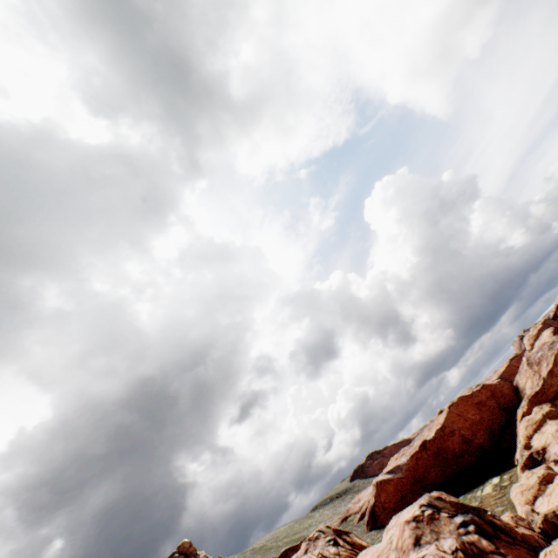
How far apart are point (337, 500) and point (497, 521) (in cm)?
7223

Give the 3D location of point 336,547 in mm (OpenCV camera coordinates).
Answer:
(7343, 34586, 35875)

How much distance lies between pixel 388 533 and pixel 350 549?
5.70 m

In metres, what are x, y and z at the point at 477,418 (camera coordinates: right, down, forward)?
(37.41, 26.23, 52.62)

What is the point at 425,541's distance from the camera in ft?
65.2

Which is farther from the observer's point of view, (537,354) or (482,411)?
(482,411)

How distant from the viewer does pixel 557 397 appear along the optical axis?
3891 cm

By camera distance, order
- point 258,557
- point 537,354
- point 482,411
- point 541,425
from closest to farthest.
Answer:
point 541,425
point 537,354
point 482,411
point 258,557

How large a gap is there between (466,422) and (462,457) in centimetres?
594

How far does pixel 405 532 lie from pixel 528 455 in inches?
873

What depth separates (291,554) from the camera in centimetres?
5178

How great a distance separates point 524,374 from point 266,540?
76723 mm

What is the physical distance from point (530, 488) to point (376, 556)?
57.8ft

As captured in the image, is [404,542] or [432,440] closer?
[404,542]

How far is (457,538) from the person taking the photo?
1831 cm

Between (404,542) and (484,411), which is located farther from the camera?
(484,411)

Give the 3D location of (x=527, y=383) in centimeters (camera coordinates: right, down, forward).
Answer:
(4793, 2006, 5372)

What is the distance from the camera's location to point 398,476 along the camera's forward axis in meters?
48.8

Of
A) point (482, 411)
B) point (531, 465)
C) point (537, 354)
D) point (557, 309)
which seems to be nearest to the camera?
point (531, 465)

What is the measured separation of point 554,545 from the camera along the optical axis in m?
16.2

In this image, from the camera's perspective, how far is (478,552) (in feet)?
57.1

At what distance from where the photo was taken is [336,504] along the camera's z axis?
75000 millimetres

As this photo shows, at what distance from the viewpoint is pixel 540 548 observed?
18.7 metres
